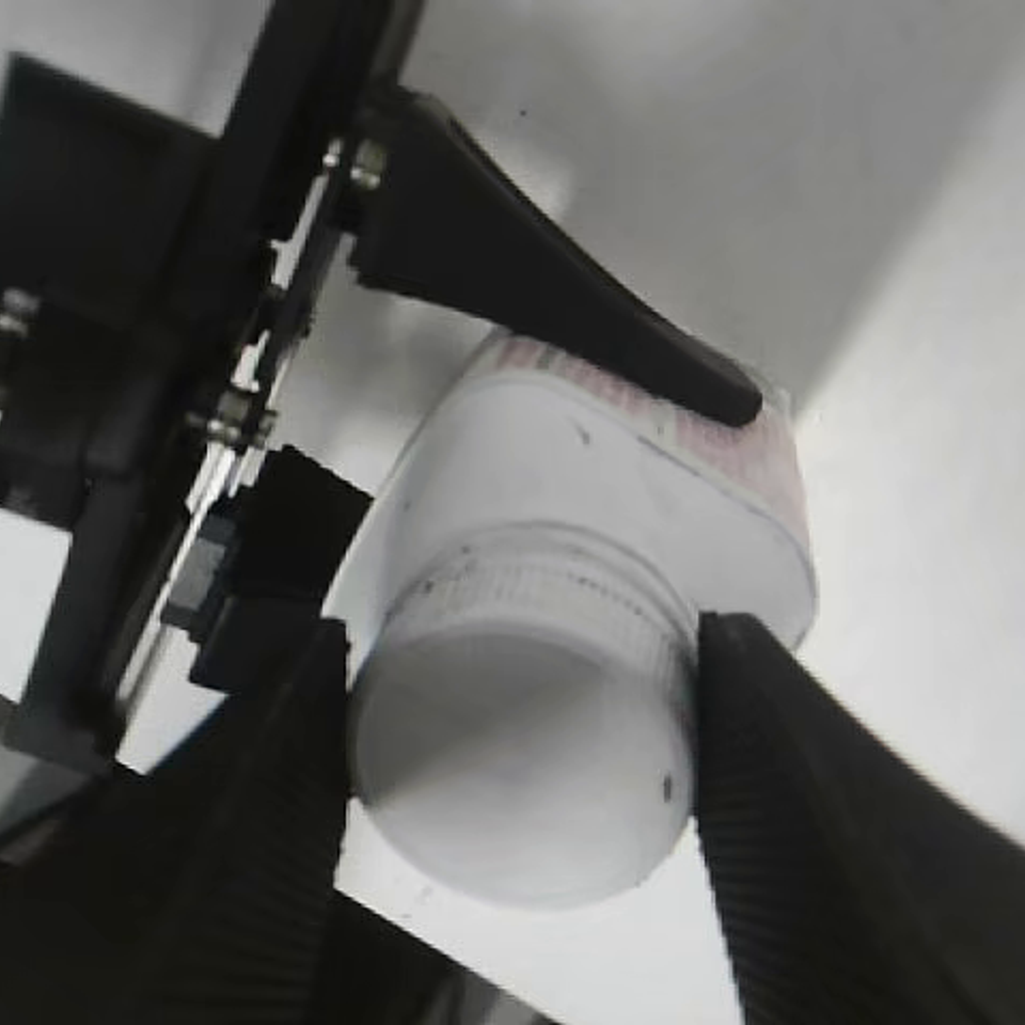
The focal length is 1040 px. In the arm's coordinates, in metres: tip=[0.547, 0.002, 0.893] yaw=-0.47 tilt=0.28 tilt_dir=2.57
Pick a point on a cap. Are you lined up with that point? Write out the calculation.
Cap: at (519, 750)
Going straight down, the gripper lands at: (526, 692)
Gap right in the image ≈ 0.003 m
Gap up in the image ≈ 0.003 m
Image right, in the arm's axes = (cos(yaw), sin(yaw)) = (cos(-0.47), sin(-0.47)) = (0.892, -0.453)
Image up, in the arm's axes = (-sin(yaw), cos(yaw)) = (0.453, 0.892)
Move = gap right * image right + gap up * image up = 0.003 * (0.892, -0.453) + 0.003 * (0.453, 0.892) = (0.004, 0.001) m
Target = tip + move = (0.547, 0.002) + (0.004, 0.001) = (0.551, 0.003) m
Distance to move = sqrt(0.004^2 + 0.001^2) = 0.004 m
Lined up (within 0.02 m)? 0.004 < 0.02, so yes
